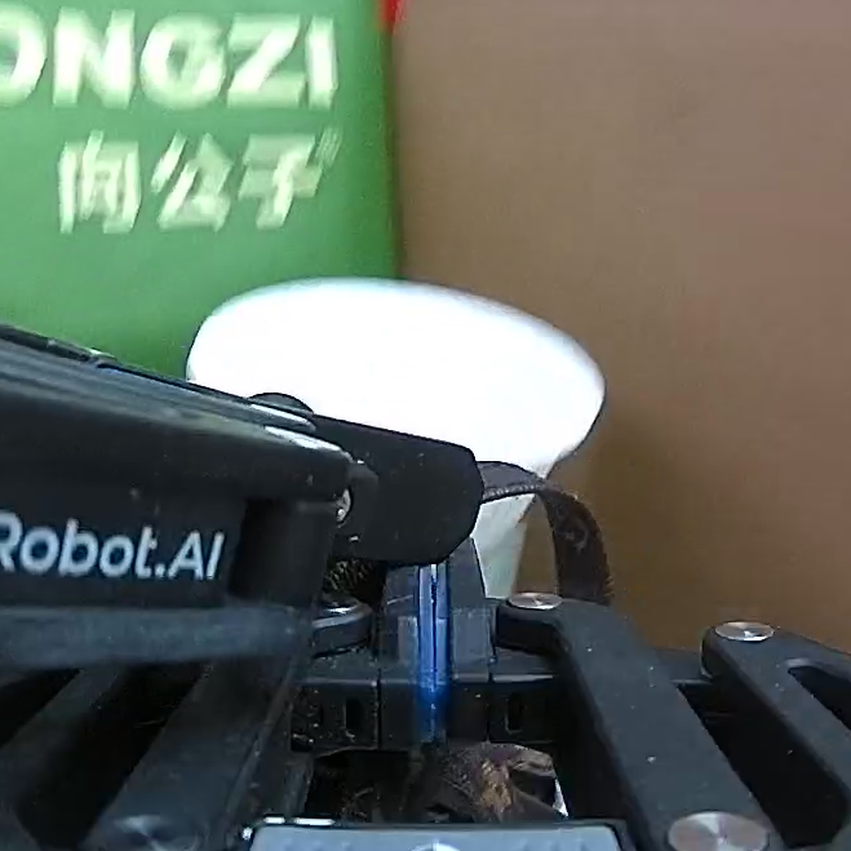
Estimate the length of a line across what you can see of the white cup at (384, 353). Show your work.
Real size ≈ 11.8 cm
Endpoints: (220, 310), (599, 411)
Apparent size = √((599 - 220)² + (411 - 310)²) = 392 px
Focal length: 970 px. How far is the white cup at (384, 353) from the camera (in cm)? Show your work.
Depth = focal length × real size / apparent size = 970 × 11.8 / 392 = 29.2 cm
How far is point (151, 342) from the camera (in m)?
0.353
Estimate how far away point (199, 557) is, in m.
0.073
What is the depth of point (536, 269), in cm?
36.4
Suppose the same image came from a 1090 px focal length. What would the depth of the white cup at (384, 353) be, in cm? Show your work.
Depth = focal length × real size / apparent size = 1090 × 11.8 / 392 = 32.8 cm
